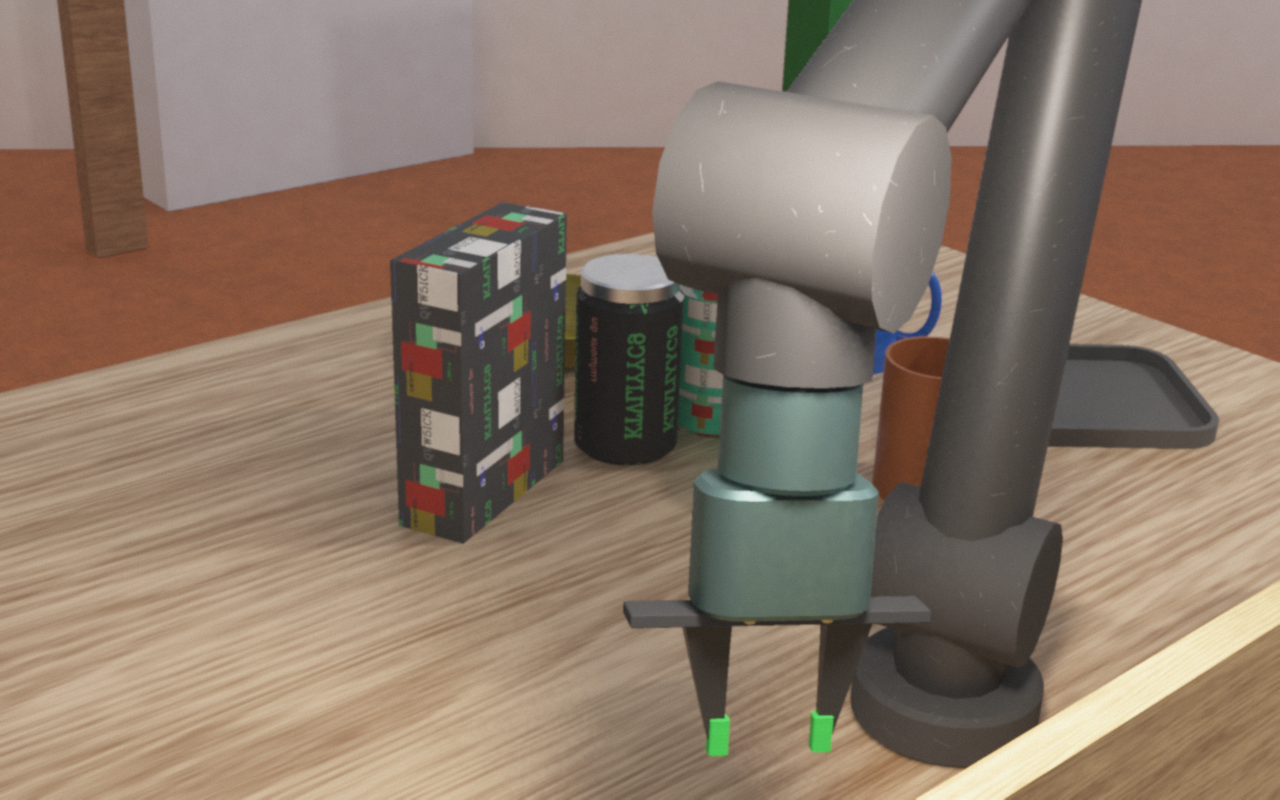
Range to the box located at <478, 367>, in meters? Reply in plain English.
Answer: The box located at <478, 367> lies at roughly 1.14 m from the camera.
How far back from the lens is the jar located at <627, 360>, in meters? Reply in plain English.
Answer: Along the camera's viewing axis, the jar located at <627, 360> is 1.25 m out.
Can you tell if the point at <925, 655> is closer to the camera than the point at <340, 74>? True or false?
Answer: True.
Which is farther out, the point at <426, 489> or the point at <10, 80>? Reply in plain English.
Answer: Of the point at <426, 489> and the point at <10, 80>, the camera is farther from the point at <10, 80>.
